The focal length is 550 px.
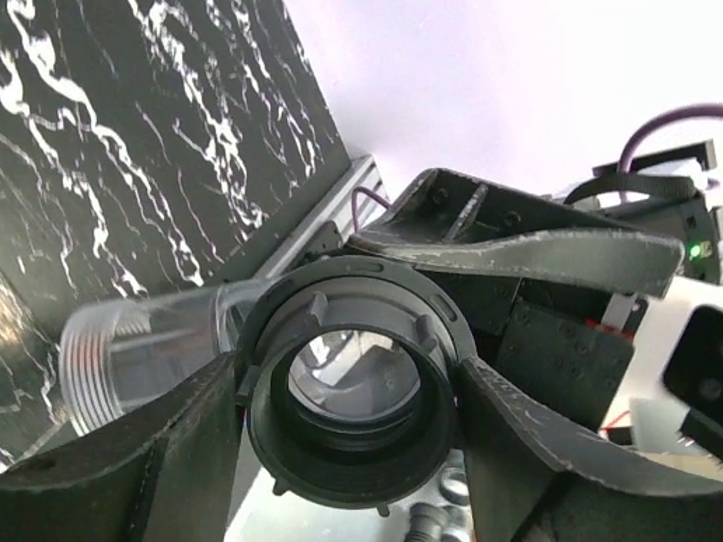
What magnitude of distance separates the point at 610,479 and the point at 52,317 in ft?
1.15

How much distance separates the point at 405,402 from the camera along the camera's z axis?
0.15 m

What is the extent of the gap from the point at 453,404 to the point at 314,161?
588 millimetres

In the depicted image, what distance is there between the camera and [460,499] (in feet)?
2.60

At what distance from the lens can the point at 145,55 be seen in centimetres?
45.7

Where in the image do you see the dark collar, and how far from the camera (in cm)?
[342,488], 14.0 cm

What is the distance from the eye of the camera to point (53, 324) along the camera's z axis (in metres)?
0.34

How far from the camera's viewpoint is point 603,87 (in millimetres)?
700

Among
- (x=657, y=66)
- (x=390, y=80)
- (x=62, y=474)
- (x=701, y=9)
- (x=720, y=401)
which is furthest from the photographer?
(x=390, y=80)

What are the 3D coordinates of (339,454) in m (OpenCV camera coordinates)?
(-0.006, 0.051, 0.149)

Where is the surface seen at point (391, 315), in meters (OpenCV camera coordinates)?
(0.008, 0.011, 0.138)

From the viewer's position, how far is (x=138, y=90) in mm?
442

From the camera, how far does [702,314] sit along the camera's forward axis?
216 mm

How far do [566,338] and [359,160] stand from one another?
63.5cm

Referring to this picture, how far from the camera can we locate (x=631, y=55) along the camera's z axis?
672mm

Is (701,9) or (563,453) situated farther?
(701,9)

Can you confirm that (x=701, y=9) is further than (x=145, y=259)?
Yes

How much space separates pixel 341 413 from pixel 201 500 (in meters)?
0.06
